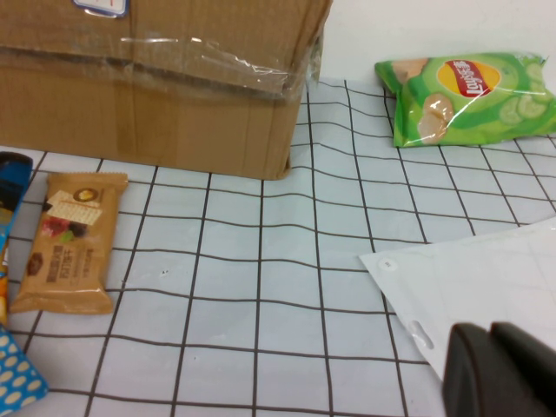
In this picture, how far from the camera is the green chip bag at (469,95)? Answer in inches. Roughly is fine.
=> 21
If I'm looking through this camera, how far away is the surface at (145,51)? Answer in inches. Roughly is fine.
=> 15
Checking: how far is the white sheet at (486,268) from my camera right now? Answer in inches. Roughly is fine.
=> 17
